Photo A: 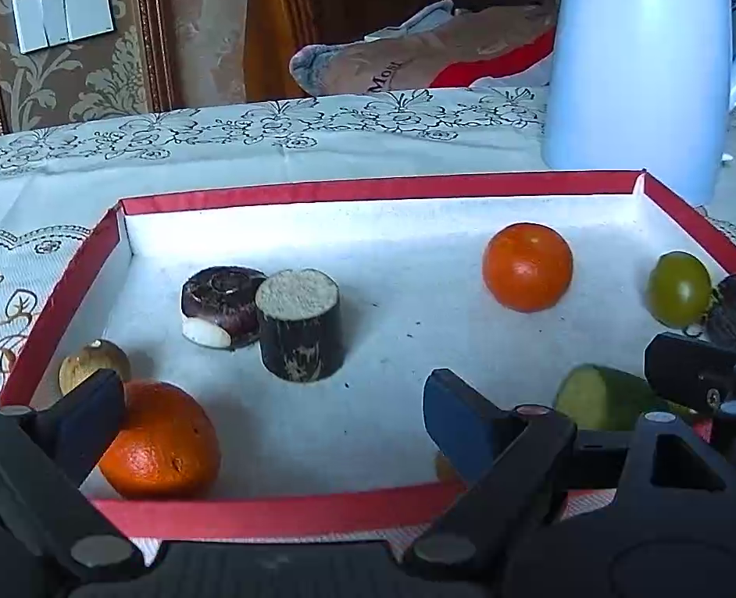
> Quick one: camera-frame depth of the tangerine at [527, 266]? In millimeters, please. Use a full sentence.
Relative to the camera, the tangerine at [527, 266] sits at a depth of 254 mm.
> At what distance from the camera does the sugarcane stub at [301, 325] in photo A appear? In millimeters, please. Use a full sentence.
The camera is separated from the sugarcane stub at [301, 325] in photo A by 214 mm.
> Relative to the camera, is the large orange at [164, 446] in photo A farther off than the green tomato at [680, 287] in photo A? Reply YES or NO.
NO.
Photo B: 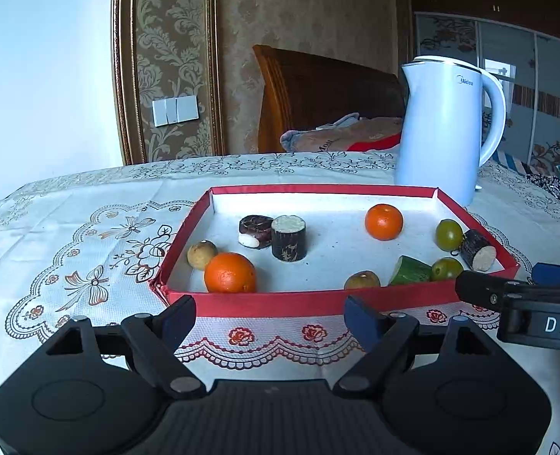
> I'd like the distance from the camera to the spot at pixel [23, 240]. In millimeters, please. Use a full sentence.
Looking through the camera, the spot at pixel [23, 240] is about 304 mm away.
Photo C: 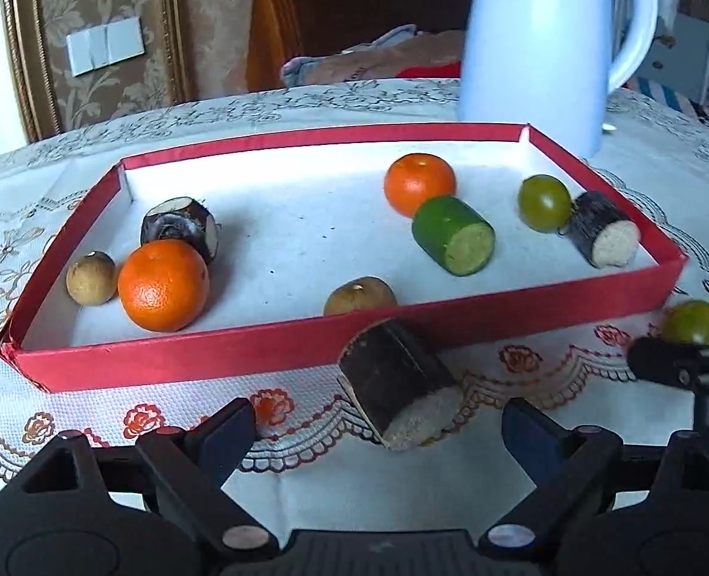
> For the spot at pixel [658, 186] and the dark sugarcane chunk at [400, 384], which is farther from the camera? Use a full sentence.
Of the spot at pixel [658, 186] and the dark sugarcane chunk at [400, 384], the one farther from the camera is the spot at pixel [658, 186].
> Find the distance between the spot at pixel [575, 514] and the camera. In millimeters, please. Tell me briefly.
The depth of the spot at pixel [575, 514] is 67 mm.
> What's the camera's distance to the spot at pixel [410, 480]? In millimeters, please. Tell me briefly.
The depth of the spot at pixel [410, 480] is 141 mm.
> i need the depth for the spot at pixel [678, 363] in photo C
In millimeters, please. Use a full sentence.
Along the camera's viewing axis, the spot at pixel [678, 363] in photo C is 133 mm out.
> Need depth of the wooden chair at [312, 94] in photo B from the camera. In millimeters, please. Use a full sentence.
The wooden chair at [312, 94] in photo B sits 1317 mm from the camera.
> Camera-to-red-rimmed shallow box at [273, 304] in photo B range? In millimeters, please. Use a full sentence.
The camera sees the red-rimmed shallow box at [273, 304] in photo B at a depth of 199 mm.
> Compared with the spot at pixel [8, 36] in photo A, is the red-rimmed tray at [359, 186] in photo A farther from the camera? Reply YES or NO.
NO.
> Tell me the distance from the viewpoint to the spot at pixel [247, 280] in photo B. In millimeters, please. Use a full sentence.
Relative to the camera, the spot at pixel [247, 280] in photo B sits at a depth of 204 mm.
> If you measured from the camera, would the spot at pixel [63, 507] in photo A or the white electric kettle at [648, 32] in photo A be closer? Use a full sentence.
Looking at the spot at pixel [63, 507] in photo A and the white electric kettle at [648, 32] in photo A, the camera sits closer to the spot at pixel [63, 507] in photo A.
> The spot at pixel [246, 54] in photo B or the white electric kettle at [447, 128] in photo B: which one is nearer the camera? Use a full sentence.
From the camera's viewpoint, the closer of the spot at pixel [246, 54] in photo B and the white electric kettle at [447, 128] in photo B is the white electric kettle at [447, 128] in photo B.
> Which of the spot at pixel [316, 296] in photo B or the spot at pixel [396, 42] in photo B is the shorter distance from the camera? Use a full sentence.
When the spot at pixel [316, 296] in photo B and the spot at pixel [396, 42] in photo B are compared by distance to the camera, the closer is the spot at pixel [316, 296] in photo B.
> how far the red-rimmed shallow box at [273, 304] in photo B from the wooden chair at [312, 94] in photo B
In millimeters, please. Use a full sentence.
The estimated distance from the wooden chair at [312, 94] in photo B to the red-rimmed shallow box at [273, 304] in photo B is 1337 mm.
